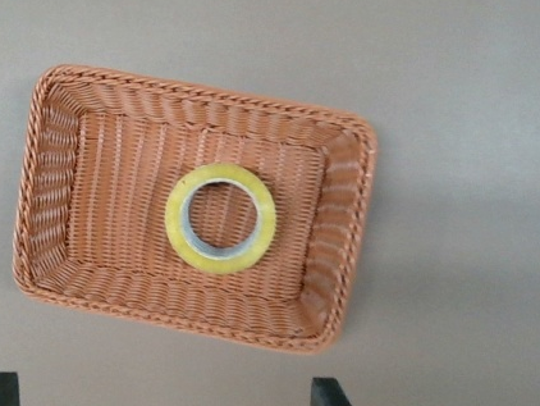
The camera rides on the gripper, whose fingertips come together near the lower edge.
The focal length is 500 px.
the basket at column 53, row 192 relative to the jaws, all three axes please
Measure in millimetres. A rough figure will do.
About 147 mm left, 55 mm up and 381 mm forward.
